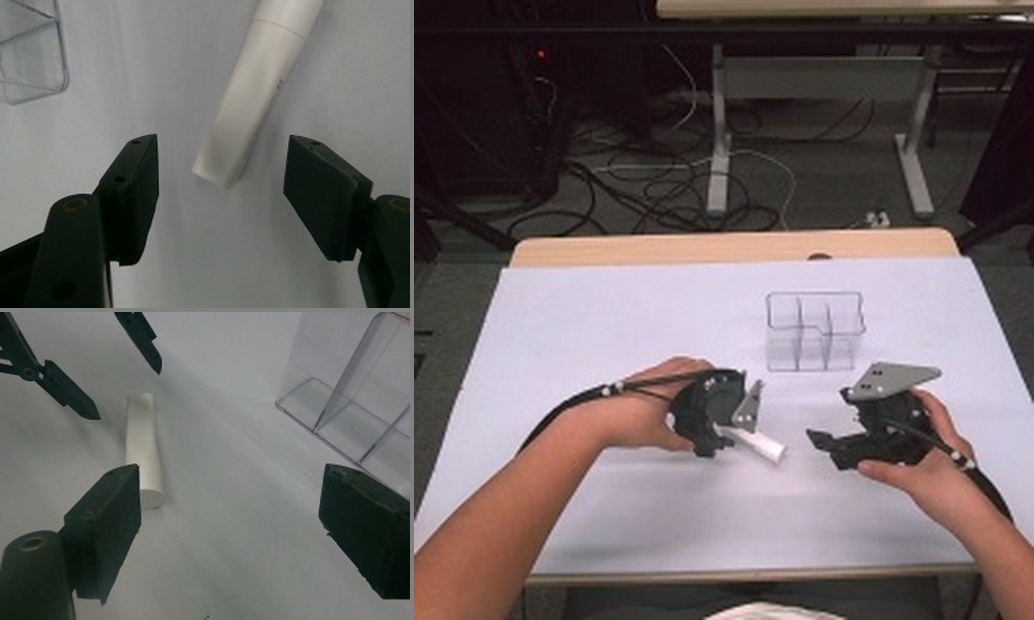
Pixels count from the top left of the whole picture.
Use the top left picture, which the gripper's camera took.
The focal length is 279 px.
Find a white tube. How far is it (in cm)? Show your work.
Pixel: (257, 90)
Opposite edges: (232, 75), (275, 95)
Size in the image = √((275 - 232)² + (95 - 75)²) = 47 px
True size ≈ 2.0 cm
Depth = focal length × true size / size in the image = 279 × 2.0 / 47 = 11.9 cm
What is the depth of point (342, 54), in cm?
12.3
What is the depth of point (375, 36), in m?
0.118
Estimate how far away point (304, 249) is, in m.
0.136
